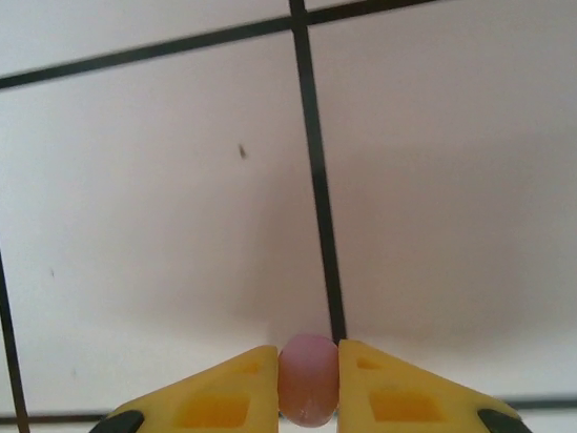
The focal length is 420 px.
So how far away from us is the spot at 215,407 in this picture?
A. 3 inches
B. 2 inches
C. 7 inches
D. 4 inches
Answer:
A. 3 inches
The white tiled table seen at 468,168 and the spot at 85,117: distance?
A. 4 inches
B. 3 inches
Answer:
A. 4 inches
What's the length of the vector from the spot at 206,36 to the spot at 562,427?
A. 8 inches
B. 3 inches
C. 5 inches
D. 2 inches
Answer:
C. 5 inches
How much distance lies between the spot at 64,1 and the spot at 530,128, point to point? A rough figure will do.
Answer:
5 inches
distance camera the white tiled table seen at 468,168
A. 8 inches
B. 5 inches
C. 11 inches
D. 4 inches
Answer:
D. 4 inches
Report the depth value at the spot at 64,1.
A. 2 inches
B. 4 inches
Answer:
B. 4 inches
